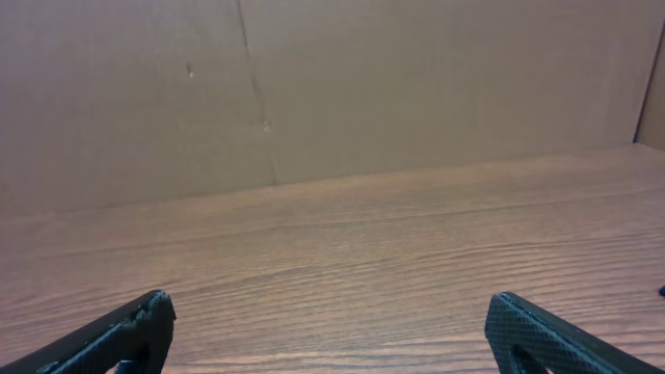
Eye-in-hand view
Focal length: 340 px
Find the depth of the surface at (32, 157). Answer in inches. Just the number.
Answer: 24.2
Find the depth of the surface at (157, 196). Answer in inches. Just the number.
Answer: 25.7
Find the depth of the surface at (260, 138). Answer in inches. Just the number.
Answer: 23.7
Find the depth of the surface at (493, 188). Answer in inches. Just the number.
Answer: 20.7
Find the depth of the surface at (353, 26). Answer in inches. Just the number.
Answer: 20.6
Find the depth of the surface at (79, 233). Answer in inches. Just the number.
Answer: 22.5
